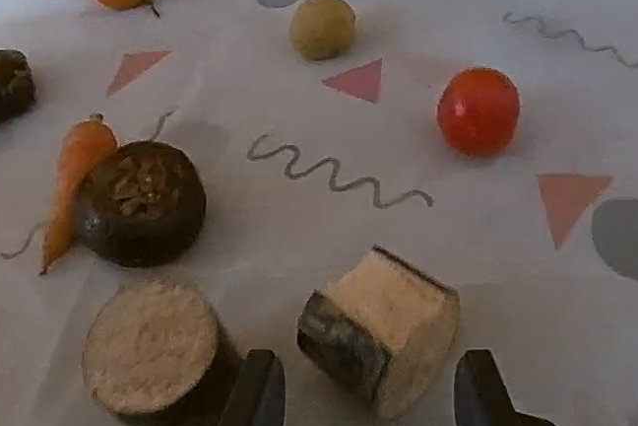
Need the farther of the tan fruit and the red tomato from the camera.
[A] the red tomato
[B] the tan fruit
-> [B]
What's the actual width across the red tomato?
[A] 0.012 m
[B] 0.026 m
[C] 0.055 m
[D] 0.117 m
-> [B]
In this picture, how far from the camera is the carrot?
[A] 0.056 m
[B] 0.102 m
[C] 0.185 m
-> [C]
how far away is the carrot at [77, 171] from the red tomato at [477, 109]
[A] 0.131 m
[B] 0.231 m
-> [A]
